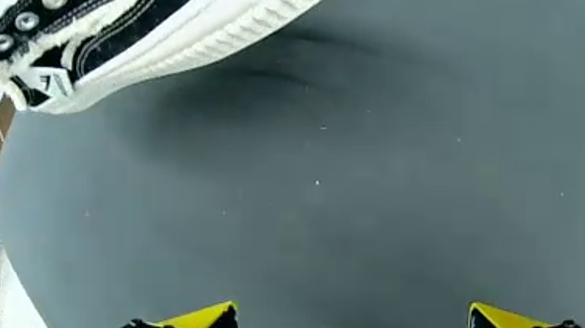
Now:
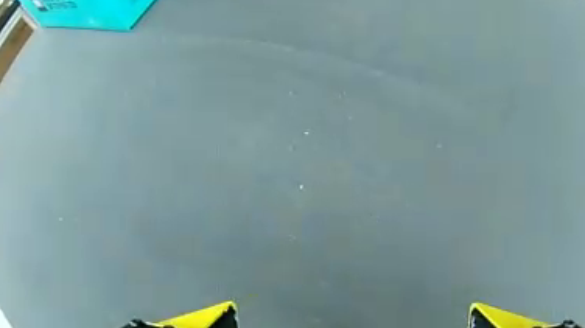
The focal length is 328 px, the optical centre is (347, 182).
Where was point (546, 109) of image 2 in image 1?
[577, 103]
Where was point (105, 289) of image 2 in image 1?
[125, 282]
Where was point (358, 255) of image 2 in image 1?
[371, 256]
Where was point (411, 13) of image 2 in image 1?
[433, 0]
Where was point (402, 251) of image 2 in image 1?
[416, 253]
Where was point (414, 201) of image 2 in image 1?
[432, 201]
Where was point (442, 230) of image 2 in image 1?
[460, 233]
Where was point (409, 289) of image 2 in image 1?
[423, 294]
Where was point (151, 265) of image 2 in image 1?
[169, 259]
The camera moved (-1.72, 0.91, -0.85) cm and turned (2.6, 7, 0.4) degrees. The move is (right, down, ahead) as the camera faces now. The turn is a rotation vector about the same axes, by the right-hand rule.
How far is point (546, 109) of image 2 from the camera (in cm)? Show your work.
In image 1: (577, 103)
Lens distortion: too large to triangulate
Estimated depth ~ 25.5 cm
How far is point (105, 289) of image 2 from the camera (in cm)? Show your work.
In image 1: (125, 282)
Lens distortion: too large to triangulate
Estimated depth ~ 21.7 cm
